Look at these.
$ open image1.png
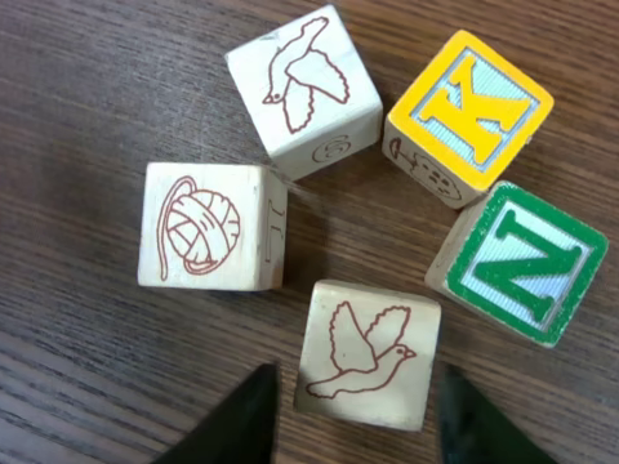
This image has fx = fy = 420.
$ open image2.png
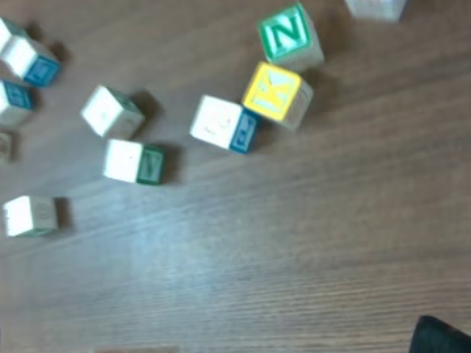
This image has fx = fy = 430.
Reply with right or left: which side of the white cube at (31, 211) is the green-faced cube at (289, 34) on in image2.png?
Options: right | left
right
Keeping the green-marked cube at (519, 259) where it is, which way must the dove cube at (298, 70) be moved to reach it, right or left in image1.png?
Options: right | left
right
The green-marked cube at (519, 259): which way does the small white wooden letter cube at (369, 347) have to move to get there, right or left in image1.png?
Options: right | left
right
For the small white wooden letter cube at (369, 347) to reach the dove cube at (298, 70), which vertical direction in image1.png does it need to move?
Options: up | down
up
